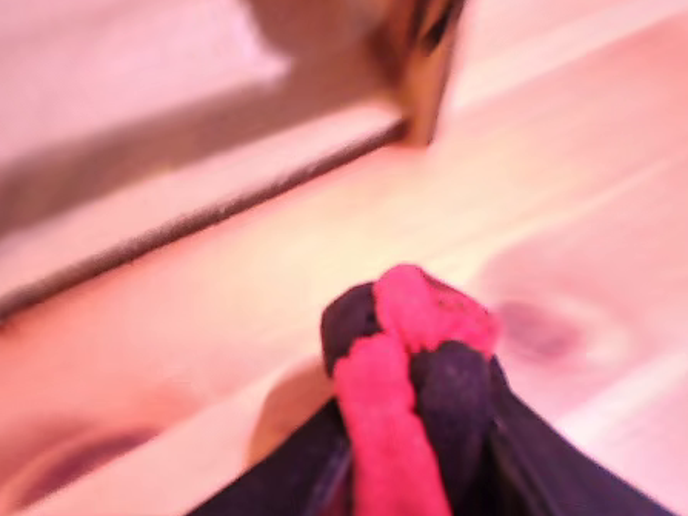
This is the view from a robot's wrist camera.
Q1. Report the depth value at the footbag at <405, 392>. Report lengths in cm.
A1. Approx. 9.6 cm.

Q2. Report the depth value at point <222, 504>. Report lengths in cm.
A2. Approx. 8.4 cm.

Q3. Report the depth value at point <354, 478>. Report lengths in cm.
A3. Approx. 9.8 cm.

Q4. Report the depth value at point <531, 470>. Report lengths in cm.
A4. Approx. 8.8 cm.

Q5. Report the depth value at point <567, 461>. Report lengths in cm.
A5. Approx. 9.0 cm.

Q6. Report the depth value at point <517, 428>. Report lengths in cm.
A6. Approx. 10.0 cm.

